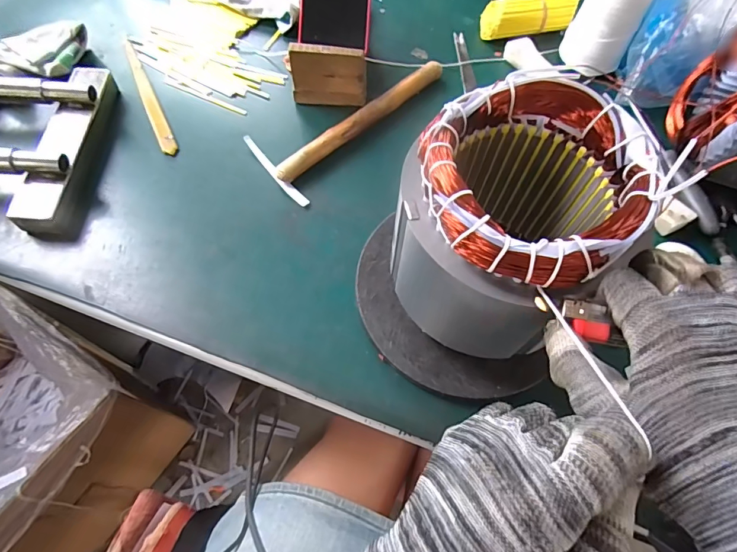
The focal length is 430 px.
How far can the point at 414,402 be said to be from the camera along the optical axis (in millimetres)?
358

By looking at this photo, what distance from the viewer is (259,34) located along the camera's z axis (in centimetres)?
55.8

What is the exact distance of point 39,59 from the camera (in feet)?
1.605

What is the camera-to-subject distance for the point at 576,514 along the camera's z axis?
14.6 cm

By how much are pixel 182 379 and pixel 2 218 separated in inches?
26.70

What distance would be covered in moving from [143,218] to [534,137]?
36.5 cm

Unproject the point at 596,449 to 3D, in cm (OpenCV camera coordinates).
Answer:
(8.1, 6.2, 15.3)

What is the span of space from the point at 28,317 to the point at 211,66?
49.5 cm

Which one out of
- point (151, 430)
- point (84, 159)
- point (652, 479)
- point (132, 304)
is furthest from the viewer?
point (151, 430)

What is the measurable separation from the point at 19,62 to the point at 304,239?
0.394 m

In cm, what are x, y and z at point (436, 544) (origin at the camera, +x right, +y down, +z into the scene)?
(2.6, 10.3, 16.4)

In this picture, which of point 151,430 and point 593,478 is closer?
point 593,478

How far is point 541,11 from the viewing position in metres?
0.543

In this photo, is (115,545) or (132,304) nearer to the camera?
(132,304)

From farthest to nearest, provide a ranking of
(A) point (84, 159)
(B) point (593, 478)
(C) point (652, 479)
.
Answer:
(A) point (84, 159), (C) point (652, 479), (B) point (593, 478)

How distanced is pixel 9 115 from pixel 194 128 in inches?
8.69

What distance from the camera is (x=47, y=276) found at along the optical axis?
385mm

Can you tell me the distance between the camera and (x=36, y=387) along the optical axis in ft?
2.732

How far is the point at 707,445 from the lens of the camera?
0.575 ft

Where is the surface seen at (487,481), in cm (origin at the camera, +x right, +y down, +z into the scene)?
(4.5, 7.7, 16.1)

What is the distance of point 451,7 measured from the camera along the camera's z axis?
0.589m

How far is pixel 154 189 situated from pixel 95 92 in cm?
12.4

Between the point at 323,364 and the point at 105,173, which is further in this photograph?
the point at 105,173
